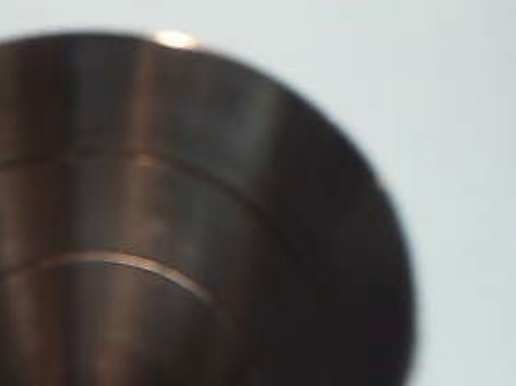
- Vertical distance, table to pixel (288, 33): 0.0 cm
